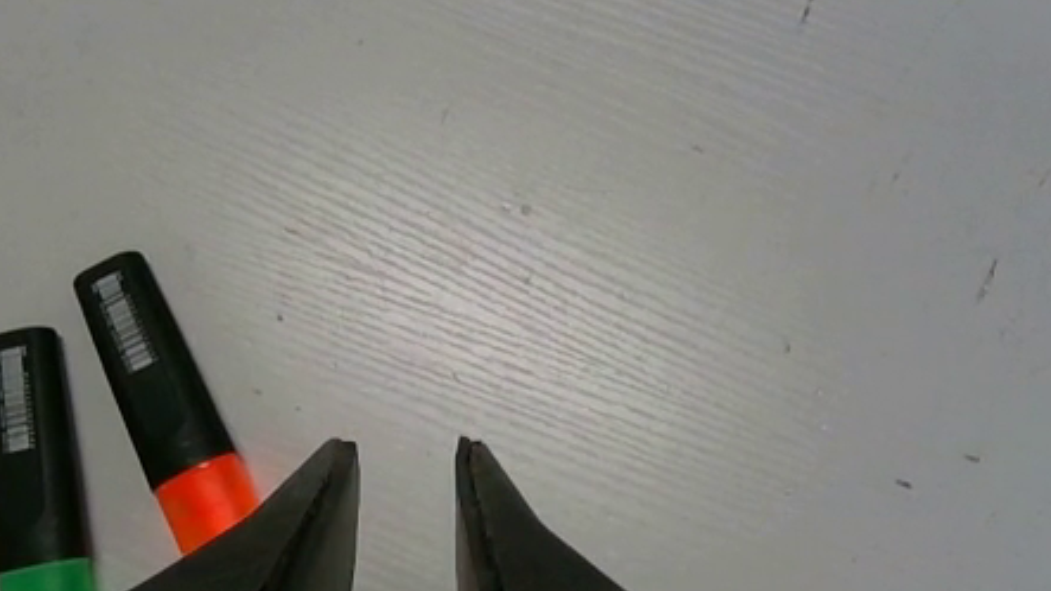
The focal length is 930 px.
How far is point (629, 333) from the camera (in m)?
0.28
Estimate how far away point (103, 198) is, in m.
0.30
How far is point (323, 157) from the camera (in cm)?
30.2
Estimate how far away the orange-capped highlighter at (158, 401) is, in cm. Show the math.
True size ≈ 2.5 cm
Edge pixels: (124, 417), (201, 382)
Size in pixels = √((201 − 124)² + (417 − 382)²) = 85 px
Distance = focal length × true size / size in pixels = 930 × 2.5 / 85 = 27.4 cm
